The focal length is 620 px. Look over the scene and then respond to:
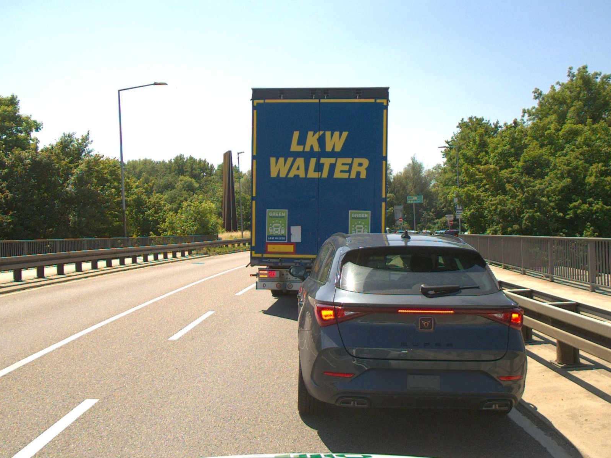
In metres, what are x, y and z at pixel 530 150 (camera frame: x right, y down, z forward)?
(18.28, -6.04, 50.57)

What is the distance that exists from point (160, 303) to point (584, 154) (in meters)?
49.8

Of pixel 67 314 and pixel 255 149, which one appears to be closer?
pixel 67 314

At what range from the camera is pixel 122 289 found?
15.5 m

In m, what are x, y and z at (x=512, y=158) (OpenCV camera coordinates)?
(17.42, -5.67, 52.35)

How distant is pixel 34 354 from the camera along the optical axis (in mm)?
7374

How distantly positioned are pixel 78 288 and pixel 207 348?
9.45m

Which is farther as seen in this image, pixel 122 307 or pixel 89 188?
pixel 89 188

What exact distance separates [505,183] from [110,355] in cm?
4456

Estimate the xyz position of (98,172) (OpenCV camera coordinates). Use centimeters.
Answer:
(-1103, -287, 3259)

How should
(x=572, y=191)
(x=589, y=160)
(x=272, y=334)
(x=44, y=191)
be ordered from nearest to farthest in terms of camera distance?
(x=272, y=334) → (x=44, y=191) → (x=572, y=191) → (x=589, y=160)

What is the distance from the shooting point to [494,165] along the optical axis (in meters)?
56.3

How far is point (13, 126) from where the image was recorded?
3218cm

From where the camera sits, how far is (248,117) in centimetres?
1168

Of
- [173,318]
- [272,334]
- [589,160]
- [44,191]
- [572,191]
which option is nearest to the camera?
[272,334]

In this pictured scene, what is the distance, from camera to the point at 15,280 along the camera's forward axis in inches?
661

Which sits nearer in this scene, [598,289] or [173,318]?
[173,318]

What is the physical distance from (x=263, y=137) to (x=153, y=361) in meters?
5.68

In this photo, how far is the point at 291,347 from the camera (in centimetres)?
804

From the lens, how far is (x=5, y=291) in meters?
14.2

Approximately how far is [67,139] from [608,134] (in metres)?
41.0

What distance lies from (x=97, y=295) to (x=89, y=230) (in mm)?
21020

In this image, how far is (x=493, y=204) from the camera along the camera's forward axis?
1731 inches
